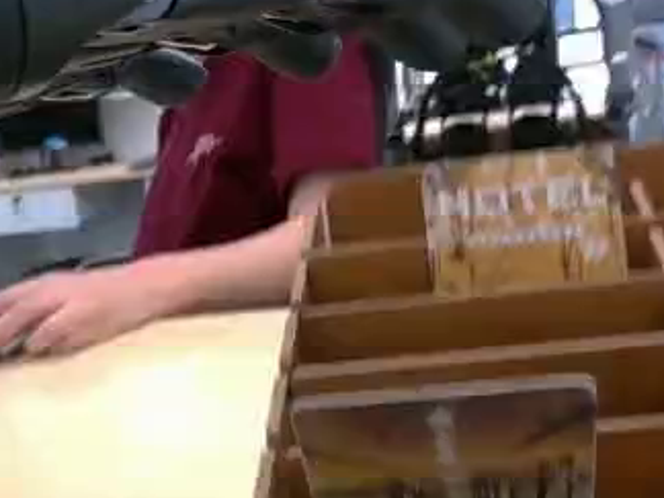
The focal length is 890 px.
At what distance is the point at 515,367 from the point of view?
0.639ft

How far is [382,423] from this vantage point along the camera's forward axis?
146 mm

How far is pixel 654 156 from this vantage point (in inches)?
9.71

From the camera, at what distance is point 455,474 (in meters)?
0.15

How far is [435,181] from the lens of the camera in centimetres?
24.0
